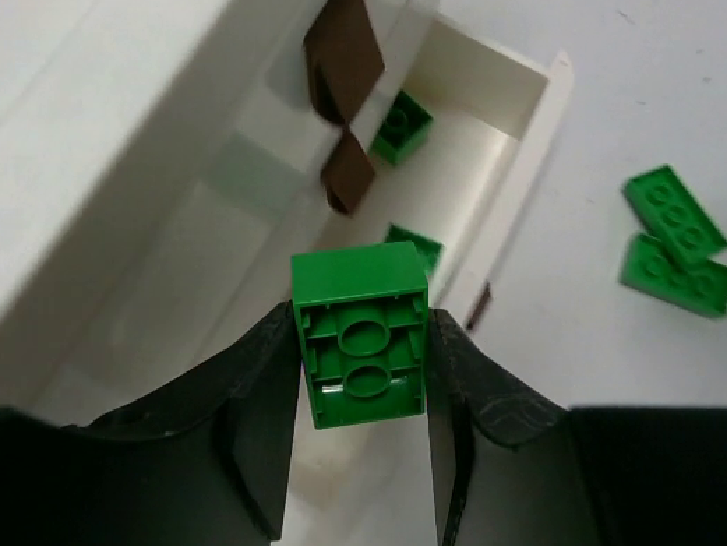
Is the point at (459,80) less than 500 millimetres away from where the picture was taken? Yep
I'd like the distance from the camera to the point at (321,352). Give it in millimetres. 143 millimetres or so.
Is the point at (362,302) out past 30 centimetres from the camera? Nope
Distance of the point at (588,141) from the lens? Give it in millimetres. 347 millimetres or so.
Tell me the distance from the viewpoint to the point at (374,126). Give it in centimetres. Depth: 24.7 centimetres.
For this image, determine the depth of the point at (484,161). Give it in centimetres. Maybe 34.0 centimetres.
